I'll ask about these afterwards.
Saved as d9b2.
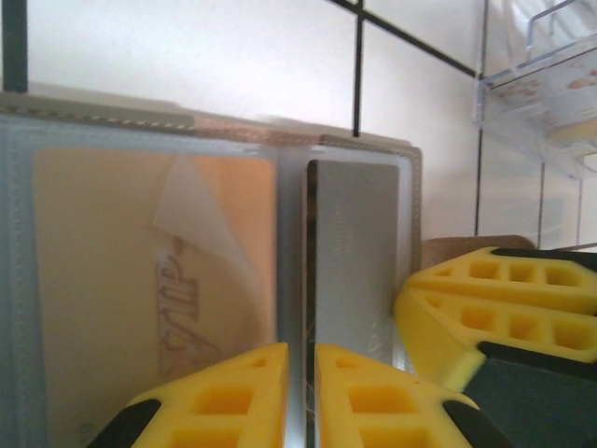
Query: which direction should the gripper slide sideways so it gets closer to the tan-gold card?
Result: Left
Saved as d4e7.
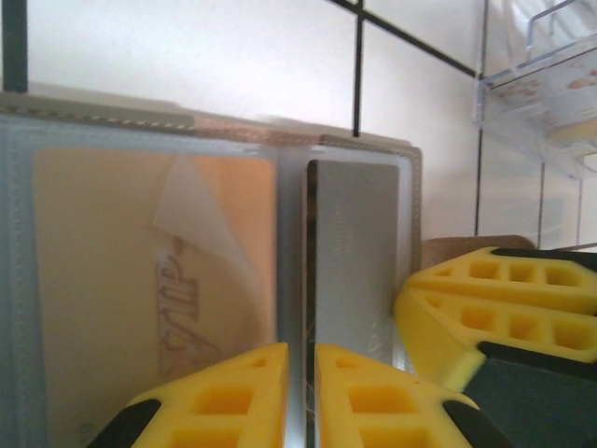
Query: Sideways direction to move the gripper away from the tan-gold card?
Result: Right
